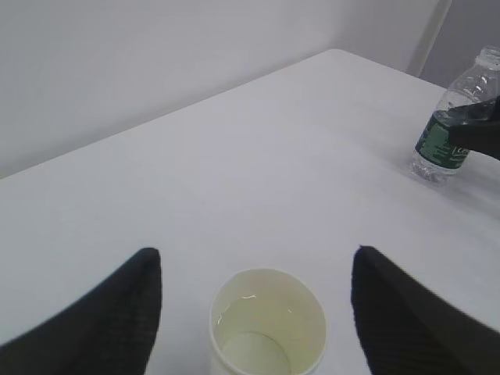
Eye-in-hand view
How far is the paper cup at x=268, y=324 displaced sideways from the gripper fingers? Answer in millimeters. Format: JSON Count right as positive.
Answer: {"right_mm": 10}
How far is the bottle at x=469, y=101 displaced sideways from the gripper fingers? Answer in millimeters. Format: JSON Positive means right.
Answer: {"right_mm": 259}
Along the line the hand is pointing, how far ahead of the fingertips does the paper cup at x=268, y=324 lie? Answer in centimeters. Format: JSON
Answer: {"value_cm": 12.4}
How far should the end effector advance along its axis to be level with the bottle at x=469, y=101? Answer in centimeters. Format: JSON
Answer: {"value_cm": 36.6}
